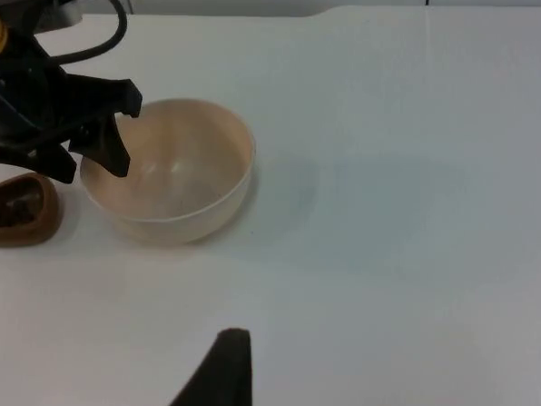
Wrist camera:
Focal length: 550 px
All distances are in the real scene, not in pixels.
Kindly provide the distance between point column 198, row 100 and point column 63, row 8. 154 millimetres
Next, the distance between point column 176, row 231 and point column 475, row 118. 331 millimetres
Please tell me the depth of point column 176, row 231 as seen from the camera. 442 millimetres
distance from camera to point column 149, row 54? 688 millimetres
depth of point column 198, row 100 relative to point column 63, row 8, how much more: 133 millimetres
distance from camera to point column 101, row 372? 413 millimetres
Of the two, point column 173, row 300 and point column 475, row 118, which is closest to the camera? point column 173, row 300
